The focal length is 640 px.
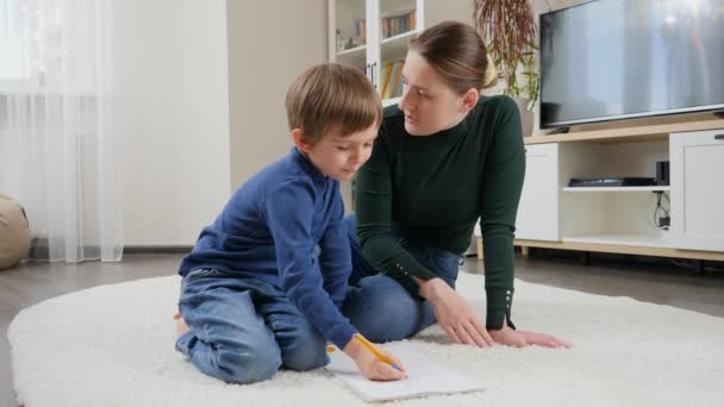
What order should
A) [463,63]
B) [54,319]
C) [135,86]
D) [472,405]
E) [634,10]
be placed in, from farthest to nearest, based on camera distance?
[135,86], [634,10], [54,319], [463,63], [472,405]

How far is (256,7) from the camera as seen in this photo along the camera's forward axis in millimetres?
3506

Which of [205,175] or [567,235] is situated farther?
[205,175]

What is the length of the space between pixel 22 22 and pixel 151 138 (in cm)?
81

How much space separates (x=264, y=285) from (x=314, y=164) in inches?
9.6

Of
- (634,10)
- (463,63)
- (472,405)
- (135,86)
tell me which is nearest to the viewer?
(472,405)

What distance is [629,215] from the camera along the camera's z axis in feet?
9.72

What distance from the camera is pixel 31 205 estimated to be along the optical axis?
121 inches

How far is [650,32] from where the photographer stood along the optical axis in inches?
104

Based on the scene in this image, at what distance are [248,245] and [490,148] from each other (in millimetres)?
525

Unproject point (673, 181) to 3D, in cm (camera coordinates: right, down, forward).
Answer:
(115, -8, 237)

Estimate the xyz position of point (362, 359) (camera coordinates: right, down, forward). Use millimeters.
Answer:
(1, 237, 972)

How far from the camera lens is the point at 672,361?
113 cm

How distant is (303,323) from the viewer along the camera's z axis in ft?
3.57

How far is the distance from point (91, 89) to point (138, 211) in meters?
0.68

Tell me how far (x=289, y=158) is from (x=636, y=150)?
2236 millimetres

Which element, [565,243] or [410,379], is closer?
[410,379]

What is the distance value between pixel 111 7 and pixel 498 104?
250cm

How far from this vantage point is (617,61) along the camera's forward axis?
278cm

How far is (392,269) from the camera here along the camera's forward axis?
1271 mm

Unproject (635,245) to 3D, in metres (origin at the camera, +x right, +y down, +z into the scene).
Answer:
(1.09, 0.17, 2.54)

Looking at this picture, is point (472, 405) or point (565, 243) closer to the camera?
point (472, 405)

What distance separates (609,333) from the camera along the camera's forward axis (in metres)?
1.35
